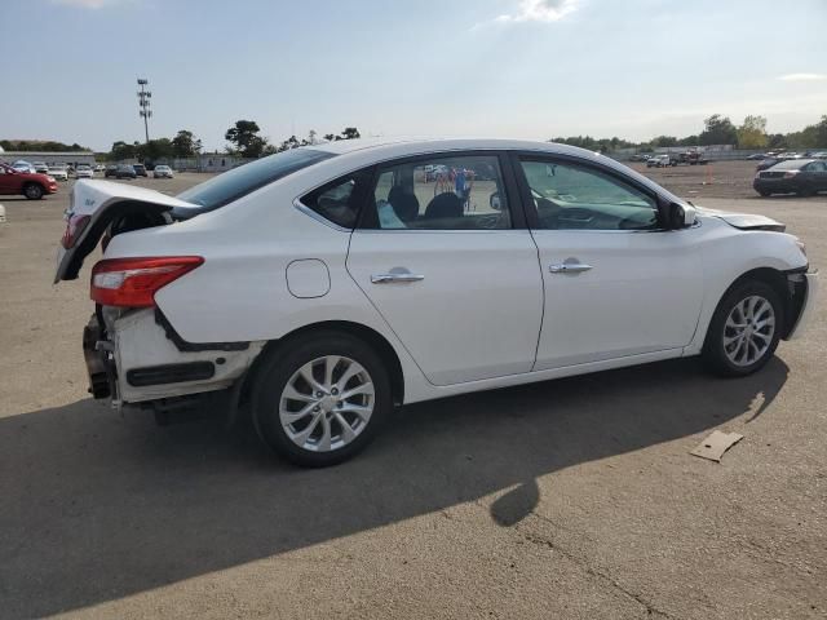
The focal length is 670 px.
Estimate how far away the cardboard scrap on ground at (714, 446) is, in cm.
387.5
